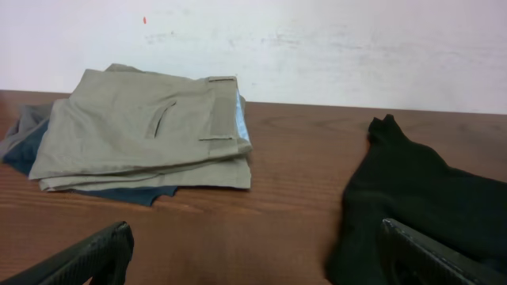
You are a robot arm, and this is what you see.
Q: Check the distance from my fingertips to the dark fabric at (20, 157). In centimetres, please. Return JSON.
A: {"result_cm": 42.7}
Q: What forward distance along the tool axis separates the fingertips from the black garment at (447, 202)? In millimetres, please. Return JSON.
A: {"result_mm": 213}
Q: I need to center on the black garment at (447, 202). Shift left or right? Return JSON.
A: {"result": "right"}
